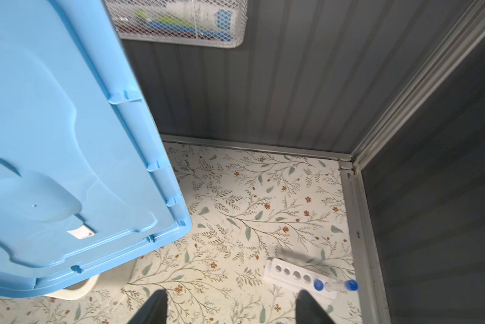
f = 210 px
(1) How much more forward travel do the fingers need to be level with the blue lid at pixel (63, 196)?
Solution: 0.101 meters from the fingertips.
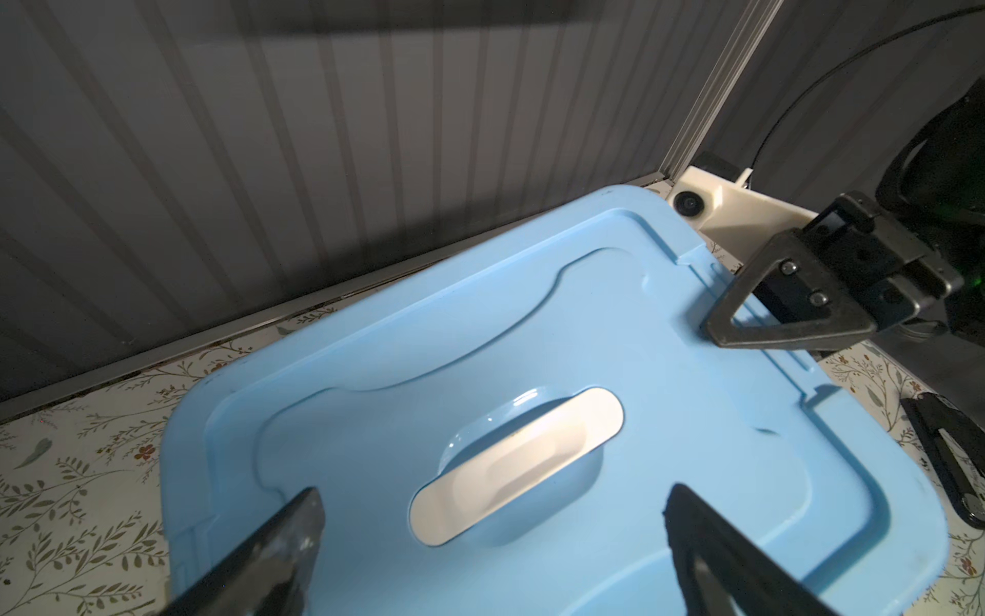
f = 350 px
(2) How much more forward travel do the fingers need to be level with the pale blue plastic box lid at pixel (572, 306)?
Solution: 0.122 meters from the fingertips.
